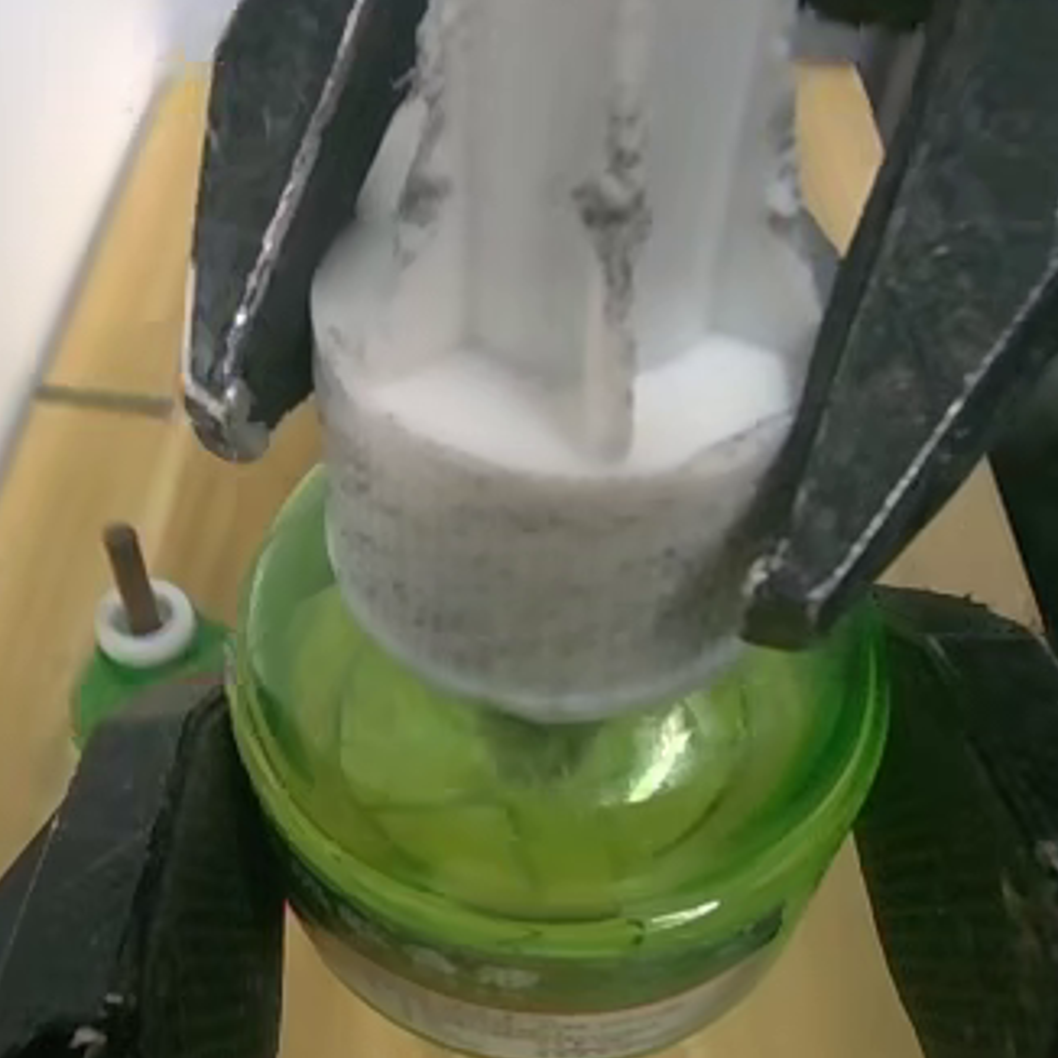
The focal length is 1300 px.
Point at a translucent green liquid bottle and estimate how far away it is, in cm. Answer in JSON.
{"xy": [550, 897], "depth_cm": 7.2}
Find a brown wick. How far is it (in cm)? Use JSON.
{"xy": [131, 563], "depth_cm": 28.7}
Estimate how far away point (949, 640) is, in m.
0.08
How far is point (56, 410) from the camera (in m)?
0.40
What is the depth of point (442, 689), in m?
0.07
